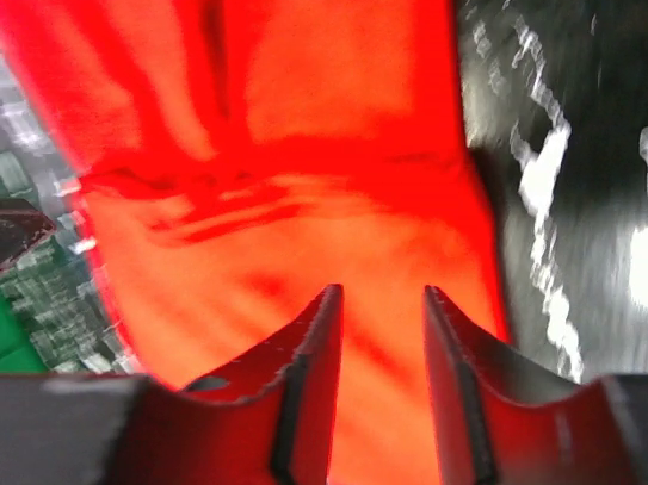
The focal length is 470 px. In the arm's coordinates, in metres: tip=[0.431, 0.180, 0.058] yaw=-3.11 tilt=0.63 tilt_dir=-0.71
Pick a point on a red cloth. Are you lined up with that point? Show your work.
Red cloth: pixel (251, 104)
Going straight down, the gripper lands at: (430, 245)
Offset right in the picture ≈ -0.082 m
Offset up in the picture ≈ 0.048 m
Picture right, in the arm's axes = (cos(yaw), sin(yaw)) = (cos(-3.11), sin(-3.11)) = (-1.000, -0.032)
Picture up, in the arm's axes = (-sin(yaw), cos(yaw)) = (0.032, -1.000)
Move = offset right × picture right + offset up × picture up = -0.082 × (-1.000, -0.032) + 0.048 × (0.032, -1.000) = (0.084, -0.045) m
Target = tip + move = (0.431, 0.180) + (0.084, -0.045) = (0.515, 0.135) m
Length of the move = √(0.084² + (-0.045)²) = 0.095 m
Lined up (within 0.02 m)? 0.095 ≥ 0.02, so no
